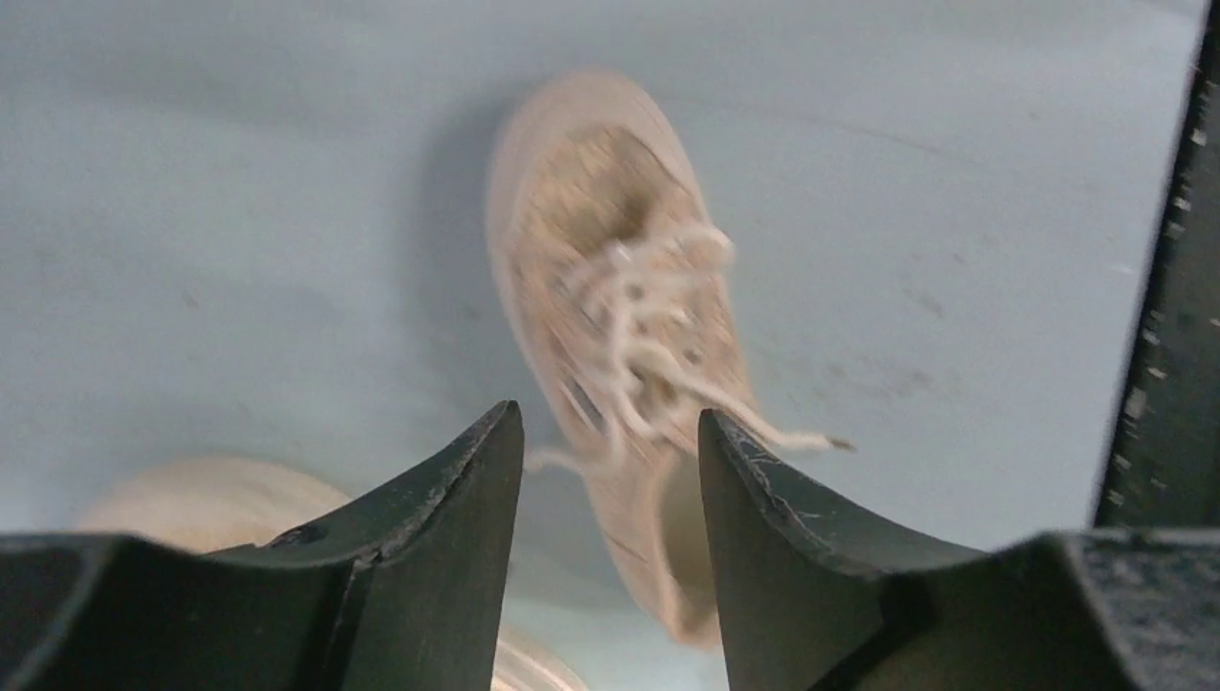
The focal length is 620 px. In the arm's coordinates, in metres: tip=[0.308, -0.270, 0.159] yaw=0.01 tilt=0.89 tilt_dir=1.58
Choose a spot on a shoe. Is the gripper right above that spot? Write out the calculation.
Shoe: pixel (607, 248)
Going straight down, the gripper lands at: (608, 397)
Offset right in the image ~ 0.000 m
Offset up in the image ~ 0.057 m
Image right, in the arm's axes = (cos(yaw), sin(yaw)) = (cos(0.01), sin(0.01)) = (1.000, 0.010)
Image up, in the arm's axes = (-sin(yaw), cos(yaw)) = (-0.010, 1.000)
Move = offset right * image right + offset up * image up = 0.000 * (1.000, 0.010) + 0.057 * (-0.010, 1.000) = (-0.001, 0.057) m
Goal = tip + move = (0.308, -0.270) + (-0.001, 0.057) = (0.307, -0.213) m
Length of the move = sqrt((-0.001)**2 + 0.057**2) = 0.057 m
Lined up (within 0.02 m)? 0.057 >= 0.02, so no
